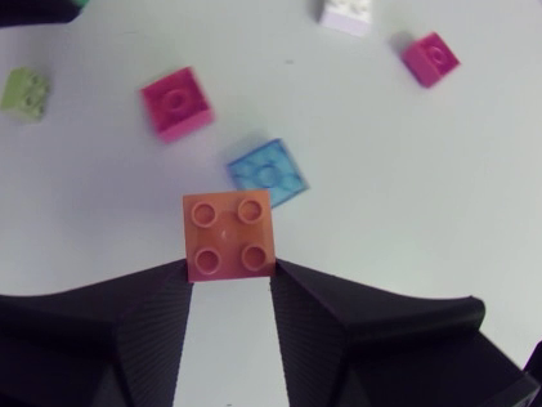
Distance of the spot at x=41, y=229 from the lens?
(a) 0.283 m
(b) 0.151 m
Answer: (b)
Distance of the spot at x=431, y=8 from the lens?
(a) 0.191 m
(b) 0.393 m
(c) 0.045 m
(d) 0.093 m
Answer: (a)
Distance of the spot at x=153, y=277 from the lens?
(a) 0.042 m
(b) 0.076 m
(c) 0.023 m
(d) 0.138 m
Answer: (b)
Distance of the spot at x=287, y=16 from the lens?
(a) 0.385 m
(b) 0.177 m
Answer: (b)
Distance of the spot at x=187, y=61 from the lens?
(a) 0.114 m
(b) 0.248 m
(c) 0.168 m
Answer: (c)
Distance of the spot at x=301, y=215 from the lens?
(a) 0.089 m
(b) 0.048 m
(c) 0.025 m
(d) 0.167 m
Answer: (d)
